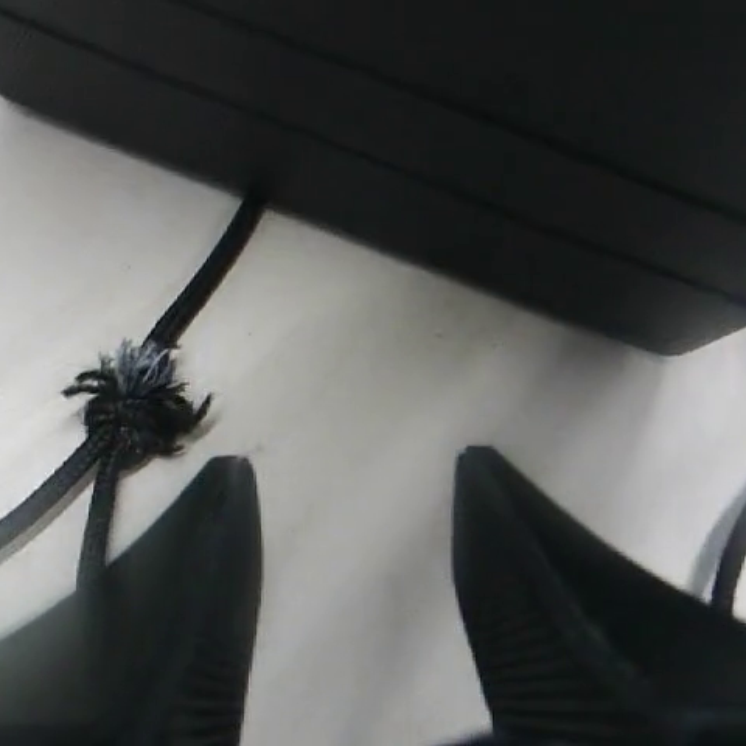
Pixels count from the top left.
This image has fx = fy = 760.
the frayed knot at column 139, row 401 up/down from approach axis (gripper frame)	26 millimeters down
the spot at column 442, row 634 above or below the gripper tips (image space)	below
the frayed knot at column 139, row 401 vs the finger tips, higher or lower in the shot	higher
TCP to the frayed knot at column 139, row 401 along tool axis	107 millimeters
